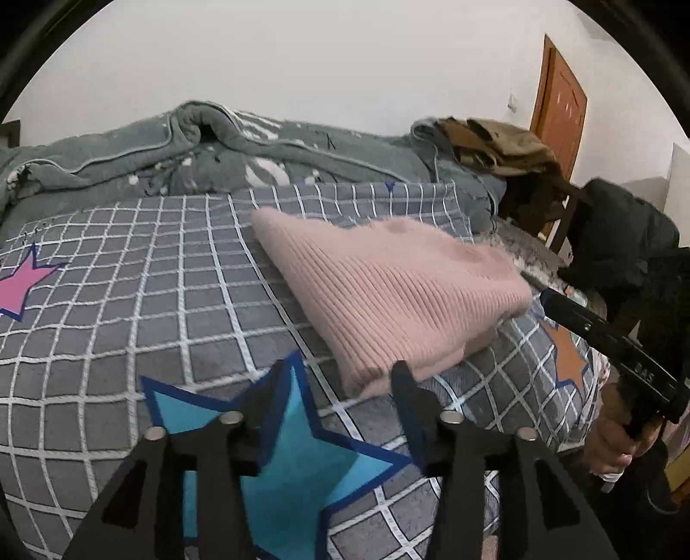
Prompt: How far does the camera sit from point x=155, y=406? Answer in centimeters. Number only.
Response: 12.2

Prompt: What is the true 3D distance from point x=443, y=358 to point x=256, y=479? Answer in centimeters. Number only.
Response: 13.9

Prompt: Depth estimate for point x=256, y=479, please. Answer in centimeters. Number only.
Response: 11.3

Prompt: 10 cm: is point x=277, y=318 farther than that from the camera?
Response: yes

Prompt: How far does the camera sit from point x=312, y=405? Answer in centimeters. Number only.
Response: 15.7

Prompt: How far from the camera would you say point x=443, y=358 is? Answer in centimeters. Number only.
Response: 16.7

